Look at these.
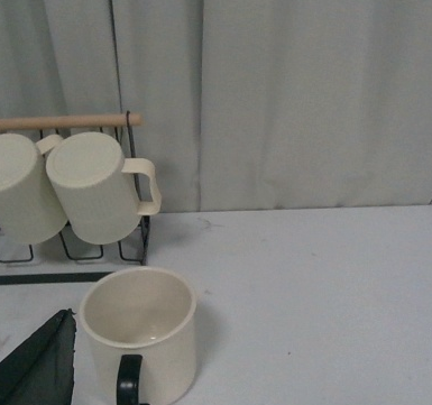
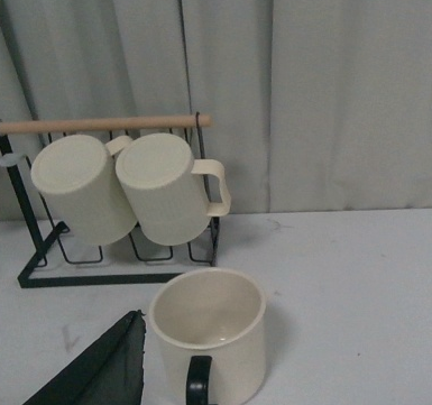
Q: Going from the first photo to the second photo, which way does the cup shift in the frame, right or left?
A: right
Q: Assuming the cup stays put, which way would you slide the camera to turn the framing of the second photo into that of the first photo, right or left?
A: right
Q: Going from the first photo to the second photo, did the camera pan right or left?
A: left
